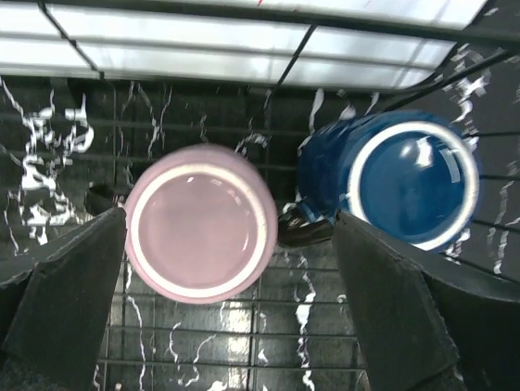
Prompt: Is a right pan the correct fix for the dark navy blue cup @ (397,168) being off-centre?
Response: Yes.

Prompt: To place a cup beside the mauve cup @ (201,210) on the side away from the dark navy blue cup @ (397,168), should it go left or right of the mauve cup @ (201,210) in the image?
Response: Left.

